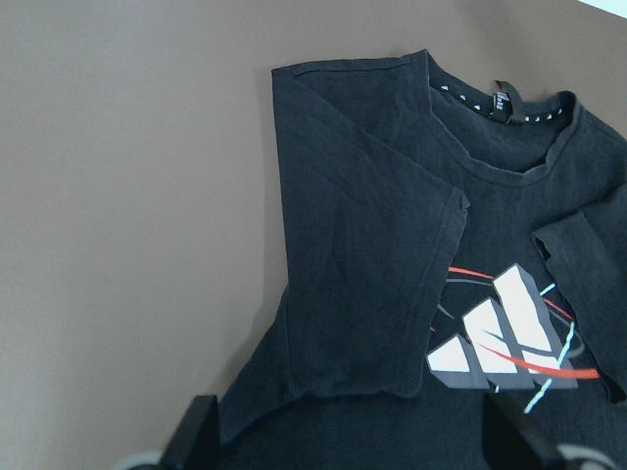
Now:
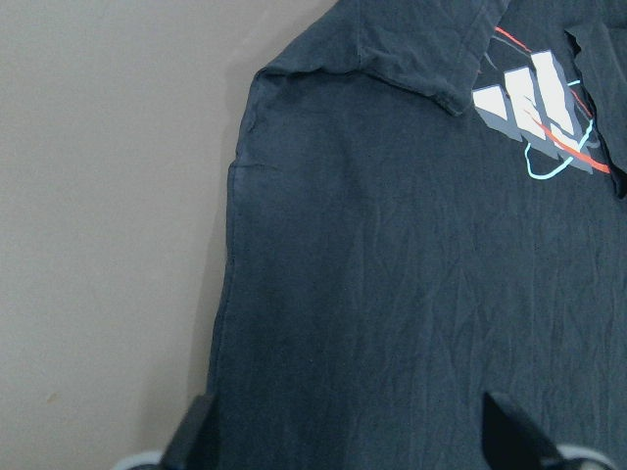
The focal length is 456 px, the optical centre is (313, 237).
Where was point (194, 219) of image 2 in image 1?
out of view
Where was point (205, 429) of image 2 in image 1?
on the gripper
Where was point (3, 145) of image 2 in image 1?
out of view
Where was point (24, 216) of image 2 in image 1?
out of view
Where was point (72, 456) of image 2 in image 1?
out of view
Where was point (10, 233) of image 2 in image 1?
out of view
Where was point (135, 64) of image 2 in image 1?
out of view
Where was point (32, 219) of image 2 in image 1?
out of view
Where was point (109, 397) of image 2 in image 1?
out of view
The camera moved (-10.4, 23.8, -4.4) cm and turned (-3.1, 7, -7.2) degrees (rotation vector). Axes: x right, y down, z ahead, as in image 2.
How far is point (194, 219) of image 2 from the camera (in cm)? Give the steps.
Same point in image 1: out of view, so can't triangulate
Depth ≈ 25.1 cm
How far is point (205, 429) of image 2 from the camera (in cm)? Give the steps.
Same point in image 1: it moves with the camera, so can't triangulate
Depth ≈ 12.5 cm
